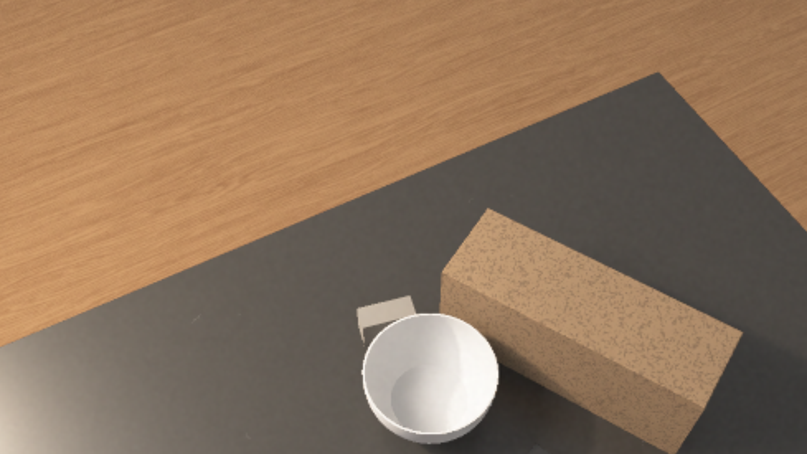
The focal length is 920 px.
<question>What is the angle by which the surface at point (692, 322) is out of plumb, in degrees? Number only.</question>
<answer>90</answer>
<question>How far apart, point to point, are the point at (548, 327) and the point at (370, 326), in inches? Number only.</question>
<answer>6.7</answer>
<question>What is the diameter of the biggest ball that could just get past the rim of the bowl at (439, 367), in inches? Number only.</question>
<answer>4.5</answer>
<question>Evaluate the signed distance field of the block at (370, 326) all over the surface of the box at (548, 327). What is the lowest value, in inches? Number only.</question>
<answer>0.9</answer>
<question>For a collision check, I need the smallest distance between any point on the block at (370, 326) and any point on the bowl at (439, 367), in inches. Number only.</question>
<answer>0.6</answer>
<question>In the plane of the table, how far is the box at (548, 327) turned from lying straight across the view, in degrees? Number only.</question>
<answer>32</answer>
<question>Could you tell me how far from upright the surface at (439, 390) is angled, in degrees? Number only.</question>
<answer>90</answer>
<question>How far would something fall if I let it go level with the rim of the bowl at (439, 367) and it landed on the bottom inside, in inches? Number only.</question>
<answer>2.1</answer>
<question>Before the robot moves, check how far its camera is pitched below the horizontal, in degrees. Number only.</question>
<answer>54</answer>
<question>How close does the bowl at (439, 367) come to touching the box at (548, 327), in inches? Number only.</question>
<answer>0.4</answer>
